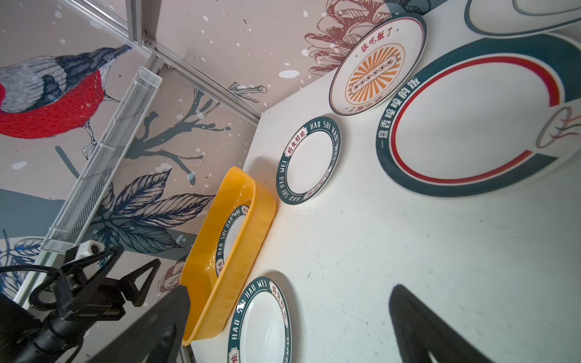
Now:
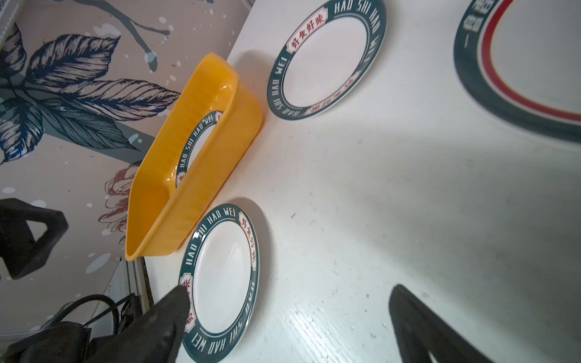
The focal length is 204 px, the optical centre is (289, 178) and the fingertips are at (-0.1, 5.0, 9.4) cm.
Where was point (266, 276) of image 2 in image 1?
[297, 331]
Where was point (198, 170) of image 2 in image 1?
[236, 253]
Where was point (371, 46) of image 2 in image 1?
[335, 149]
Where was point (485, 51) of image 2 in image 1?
[394, 149]
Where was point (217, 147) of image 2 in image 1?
[248, 232]
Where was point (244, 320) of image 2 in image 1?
out of view
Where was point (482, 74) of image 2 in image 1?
[395, 163]
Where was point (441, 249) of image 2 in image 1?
[402, 275]
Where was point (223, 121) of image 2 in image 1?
[251, 211]
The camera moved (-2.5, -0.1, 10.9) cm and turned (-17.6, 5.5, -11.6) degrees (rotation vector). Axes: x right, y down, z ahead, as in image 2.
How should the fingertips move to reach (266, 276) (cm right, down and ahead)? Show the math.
Same point in image 1: (297, 331)
Lens distortion: small, but non-square pixels can throw off triangulation
Depth ≈ 23.7 cm
Right of the camera ≈ -2.6 cm
Down from the camera ≈ 10.6 cm
From the fingertips = (right, down, depth) - fingertips = (-2.6, 10.6, 23.7) - (-0.1, 5.0, 9.4) = (-2.5, 5.6, 14.3) cm
Between the fingers? no
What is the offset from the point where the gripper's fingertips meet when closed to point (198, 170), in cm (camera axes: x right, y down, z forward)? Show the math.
Same point in image 1: (236, 253)
Lens distortion: small, but non-square pixels can throw off triangulation
Depth ≈ 29.6 cm
Right of the camera = (x - centre x) · depth / focal length = (198 - 289) · 29.6 / 204 = -13.2 cm
Down from the camera = (y - centre y) · depth / focal length = (170 - 178) · 29.6 / 204 = -1.2 cm
From the fingertips = (right, down, depth) - fingertips = (-13.2, -1.2, 29.6) - (-0.1, 5.0, 9.4) = (-13.1, -6.2, 20.2) cm
Between the fingers? no
